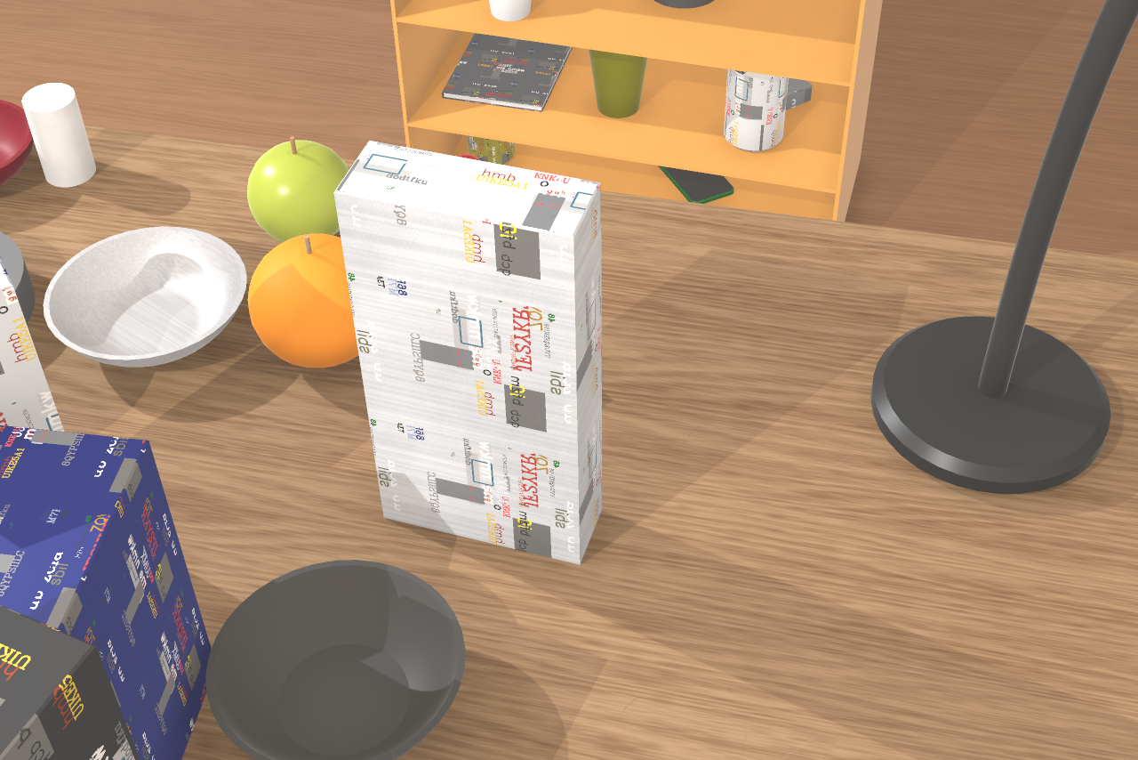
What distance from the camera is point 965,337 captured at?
80.3 cm

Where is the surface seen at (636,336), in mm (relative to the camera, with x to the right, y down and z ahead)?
(36, -23, 834)

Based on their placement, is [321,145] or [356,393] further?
[321,145]

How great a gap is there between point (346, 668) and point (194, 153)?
15.85 inches

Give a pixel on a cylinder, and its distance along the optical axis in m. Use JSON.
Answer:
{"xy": [59, 134], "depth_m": 0.909}

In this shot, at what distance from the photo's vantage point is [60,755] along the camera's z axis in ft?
1.502

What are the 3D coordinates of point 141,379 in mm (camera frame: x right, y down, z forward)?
(-223, 0, 817)

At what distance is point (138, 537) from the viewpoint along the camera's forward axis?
1.918 feet

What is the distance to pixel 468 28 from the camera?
2.046 m

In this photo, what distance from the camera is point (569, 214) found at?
1.955ft

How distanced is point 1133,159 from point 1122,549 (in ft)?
5.927

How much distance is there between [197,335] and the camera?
834 mm

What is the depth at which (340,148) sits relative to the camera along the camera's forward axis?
2.434 metres

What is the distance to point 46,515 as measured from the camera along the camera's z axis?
559 millimetres

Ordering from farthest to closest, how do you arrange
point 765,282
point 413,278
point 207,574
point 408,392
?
point 765,282 → point 207,574 → point 408,392 → point 413,278

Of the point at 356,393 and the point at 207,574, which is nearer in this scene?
the point at 207,574

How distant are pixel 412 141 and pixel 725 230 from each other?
4.532 feet
